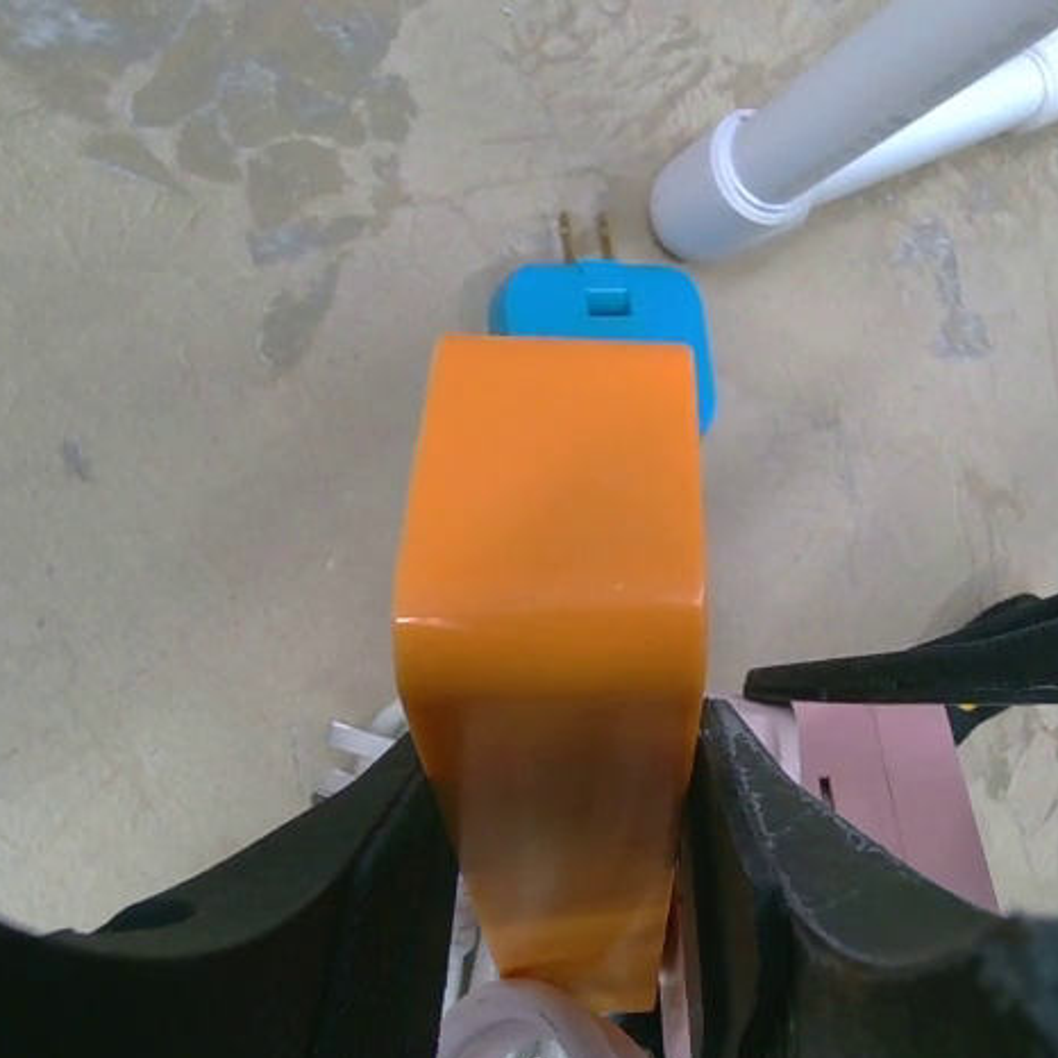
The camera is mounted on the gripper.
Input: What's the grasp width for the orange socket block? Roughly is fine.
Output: 3 cm
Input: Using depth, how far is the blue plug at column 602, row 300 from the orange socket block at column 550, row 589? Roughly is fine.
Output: 20 cm
